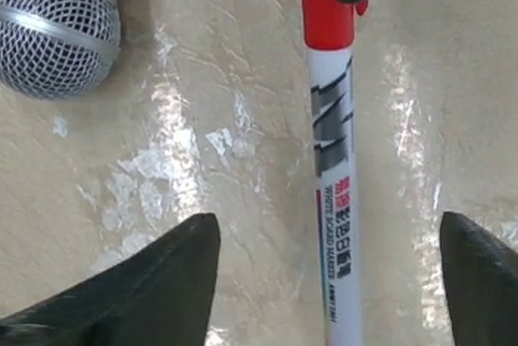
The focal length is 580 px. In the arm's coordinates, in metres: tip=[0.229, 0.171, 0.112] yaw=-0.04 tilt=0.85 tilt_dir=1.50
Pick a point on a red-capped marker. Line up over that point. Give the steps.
Red-capped marker: at (327, 18)
Going straight down, the gripper lands at: (322, 190)
Error right in the picture ≈ -0.002 m
Error up in the picture ≈ 0.046 m
Picture right, in the arm's axes = (cos(yaw), sin(yaw)) = (cos(-0.04), sin(-0.04)) = (0.999, -0.040)
Picture up, in the arm's axes = (-sin(yaw), cos(yaw)) = (0.040, 0.999)
Move = error right × picture right + error up × picture up = -0.002 × (0.999, -0.040) + 0.046 × (0.040, 0.999) = (0.000, 0.046) m
Goal = tip + move = (0.229, 0.171) + (0.000, 0.046) = (0.229, 0.217) m
Distance to move = √(0.000² + 0.046²) = 0.046 m
Lined up before moving (within 0.02 m)? 0.046 ≥ 0.02, so no
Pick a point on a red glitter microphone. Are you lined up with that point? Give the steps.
Red glitter microphone: at (49, 13)
Going straight down, the gripper lands at: (322, 190)
Error right in the picture ≈ -0.096 m
Error up in the picture ≈ 0.065 m
Picture right, in the arm's axes = (cos(yaw), sin(yaw)) = (cos(-0.04), sin(-0.04)) = (0.999, -0.040)
Picture up, in the arm's axes = (-sin(yaw), cos(yaw)) = (0.040, 0.999)
Move = error right × picture right + error up × picture up = -0.096 × (0.999, -0.040) + 0.065 × (0.040, 0.999) = (-0.093, 0.069) m
Goal = tip + move = (0.229, 0.171) + (-0.093, 0.069) = (0.136, 0.240) m
Distance to move = √((-0.093)² + 0.069²) = 0.116 m
Lined up (within 0.02 m)? 0.116 ≥ 0.02, so no
